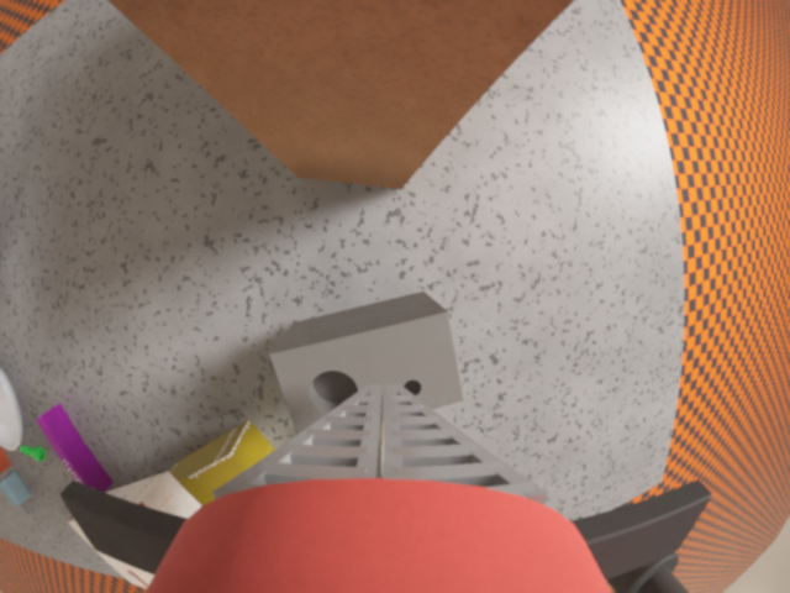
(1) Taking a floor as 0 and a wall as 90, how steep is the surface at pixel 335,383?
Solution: 0°
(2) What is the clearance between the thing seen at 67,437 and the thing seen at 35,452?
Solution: 55 millimeters
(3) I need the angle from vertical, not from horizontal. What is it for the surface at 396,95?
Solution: 0°
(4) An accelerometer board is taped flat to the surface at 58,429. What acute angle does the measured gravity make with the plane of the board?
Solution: 0°
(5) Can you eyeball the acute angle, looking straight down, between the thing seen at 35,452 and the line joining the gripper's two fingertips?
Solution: 3°
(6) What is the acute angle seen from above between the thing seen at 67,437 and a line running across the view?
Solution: 62°
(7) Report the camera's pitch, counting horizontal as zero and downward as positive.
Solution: 79°
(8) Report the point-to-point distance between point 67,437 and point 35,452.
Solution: 68 millimeters
